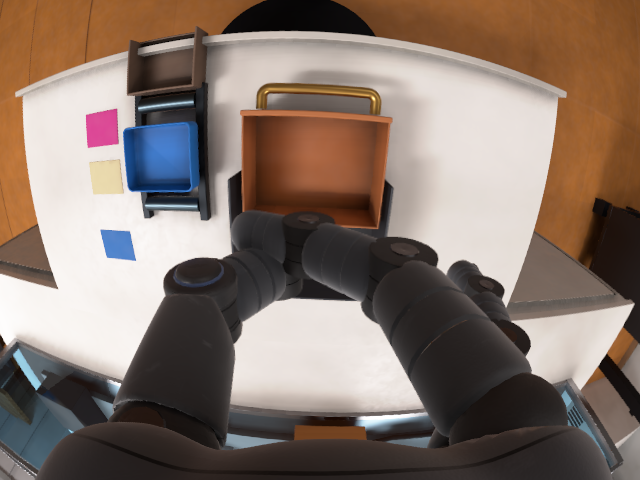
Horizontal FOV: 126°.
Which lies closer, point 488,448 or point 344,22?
point 488,448

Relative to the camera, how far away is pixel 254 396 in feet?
2.34

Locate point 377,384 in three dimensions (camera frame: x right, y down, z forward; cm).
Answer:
(15.0, 37.8, 68.8)

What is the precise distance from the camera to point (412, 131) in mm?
444

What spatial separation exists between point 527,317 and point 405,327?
789mm

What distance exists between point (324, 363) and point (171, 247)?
1.419ft

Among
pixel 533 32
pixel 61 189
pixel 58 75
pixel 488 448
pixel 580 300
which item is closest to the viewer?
pixel 488 448

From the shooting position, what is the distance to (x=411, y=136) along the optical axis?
44.7 centimetres

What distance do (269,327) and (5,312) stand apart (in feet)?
3.87

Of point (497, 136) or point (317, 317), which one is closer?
point (497, 136)

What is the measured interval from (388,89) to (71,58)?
5.999 ft

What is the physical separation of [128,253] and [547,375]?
4.304ft

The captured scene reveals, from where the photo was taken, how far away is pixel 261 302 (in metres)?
0.11

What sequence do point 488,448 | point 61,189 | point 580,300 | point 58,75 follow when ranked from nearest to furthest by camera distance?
point 488,448 < point 58,75 < point 61,189 < point 580,300

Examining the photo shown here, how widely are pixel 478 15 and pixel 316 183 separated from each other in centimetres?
135.8

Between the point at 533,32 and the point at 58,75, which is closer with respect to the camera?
the point at 58,75

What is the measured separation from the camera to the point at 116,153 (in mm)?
452

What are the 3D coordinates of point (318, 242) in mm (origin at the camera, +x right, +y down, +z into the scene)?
(-1, 1, 103)

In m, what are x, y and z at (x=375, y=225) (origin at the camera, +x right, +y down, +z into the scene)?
(0.082, -0.021, 0.423)

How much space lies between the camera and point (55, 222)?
1.665ft

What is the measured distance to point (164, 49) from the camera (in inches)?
14.21

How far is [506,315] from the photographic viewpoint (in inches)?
4.29

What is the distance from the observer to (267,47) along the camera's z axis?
0.39m
